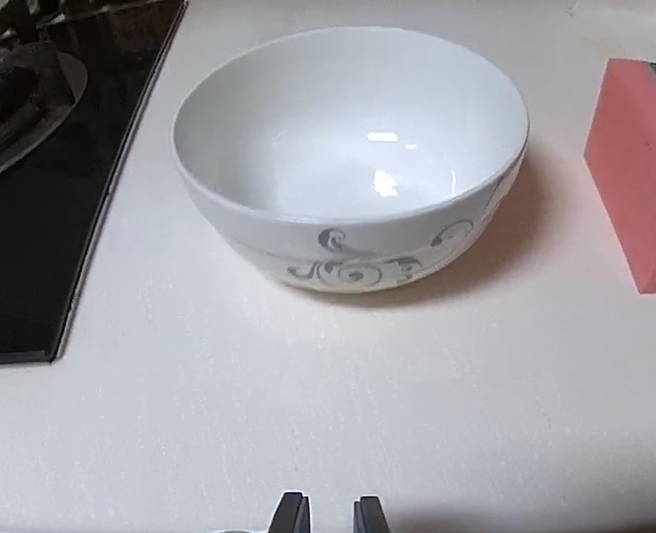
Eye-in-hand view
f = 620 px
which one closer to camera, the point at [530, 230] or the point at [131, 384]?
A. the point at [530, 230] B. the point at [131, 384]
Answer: B
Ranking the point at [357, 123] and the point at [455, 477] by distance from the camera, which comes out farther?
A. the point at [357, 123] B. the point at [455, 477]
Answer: A
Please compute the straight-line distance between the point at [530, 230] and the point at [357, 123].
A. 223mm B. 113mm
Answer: B
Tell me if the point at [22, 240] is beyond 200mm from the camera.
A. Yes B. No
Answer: A
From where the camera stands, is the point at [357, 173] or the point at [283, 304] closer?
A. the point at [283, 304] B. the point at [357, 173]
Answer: A
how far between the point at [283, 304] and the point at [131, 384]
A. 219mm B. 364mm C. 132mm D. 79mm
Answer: D
